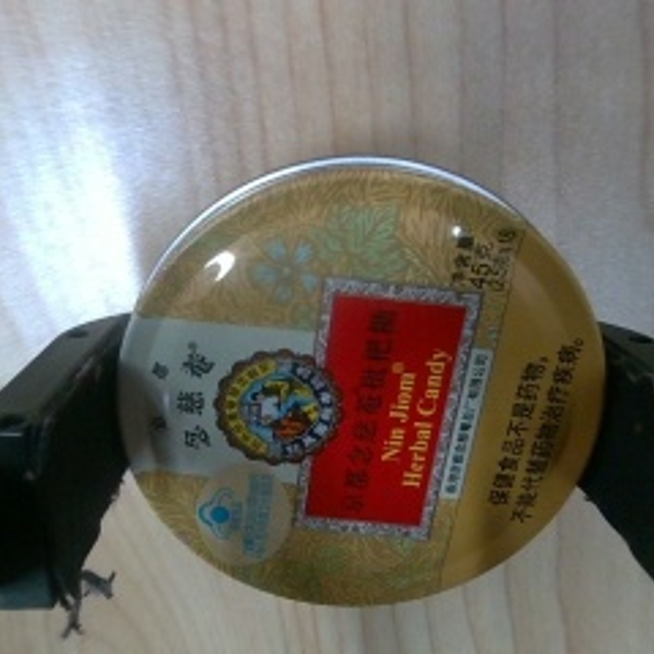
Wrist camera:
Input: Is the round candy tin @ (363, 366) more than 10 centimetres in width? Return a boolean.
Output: False
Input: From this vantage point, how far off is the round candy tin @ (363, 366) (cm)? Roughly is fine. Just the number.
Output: 8
